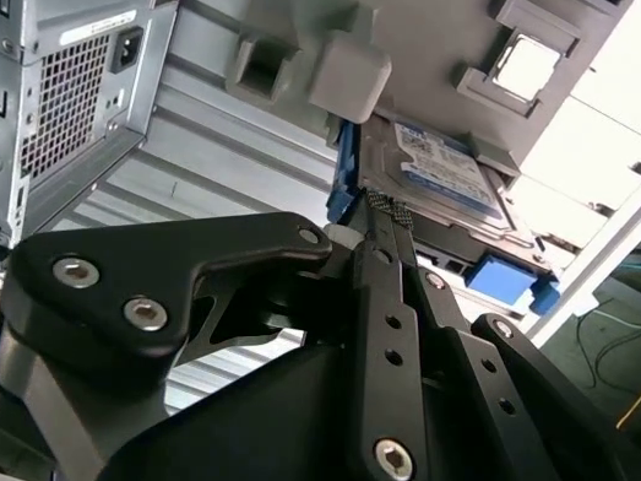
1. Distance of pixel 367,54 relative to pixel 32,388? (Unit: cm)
approx 16.4 cm
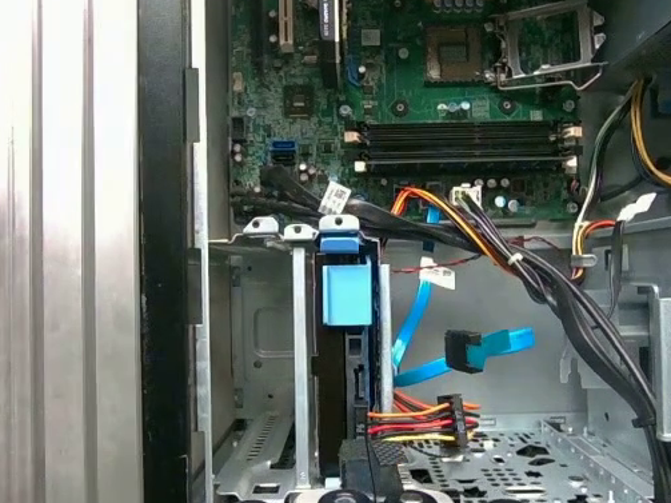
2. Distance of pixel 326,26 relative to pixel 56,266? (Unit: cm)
approx 26.2 cm
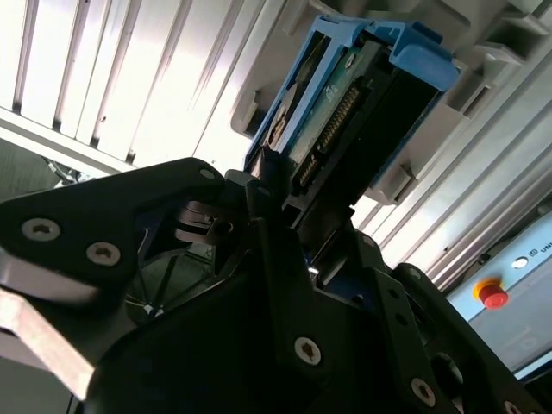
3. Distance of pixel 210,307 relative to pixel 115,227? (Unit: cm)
approx 2.8 cm
